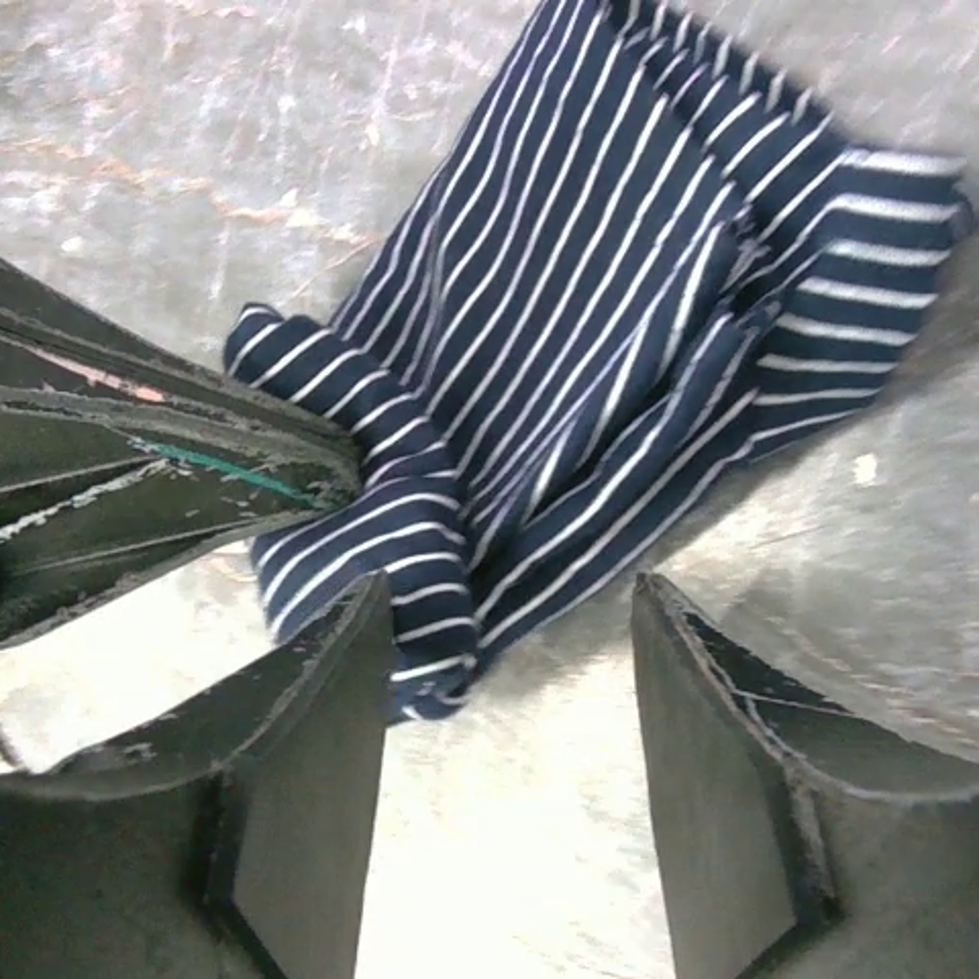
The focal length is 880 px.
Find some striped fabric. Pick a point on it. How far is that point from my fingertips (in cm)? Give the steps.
Where the fingertips would meet: at (512, 591), depth: about 15.0 cm
Striped fabric: at (600, 396), depth: about 15.3 cm
Forward = object depth - fingertip depth = 15.3 - 15.0 = 0.3 cm
Right of the fingertips: about 1.5 cm
Down from the fingertips: about -3.3 cm
Total distance = sqrt(forward^2 + right^2 + down^2) = sqrt(0.3^2 + 1.5^2 + (-3.3)^2) = 3.6 cm
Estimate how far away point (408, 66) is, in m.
0.220
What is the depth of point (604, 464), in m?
0.152
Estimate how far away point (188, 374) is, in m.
0.157
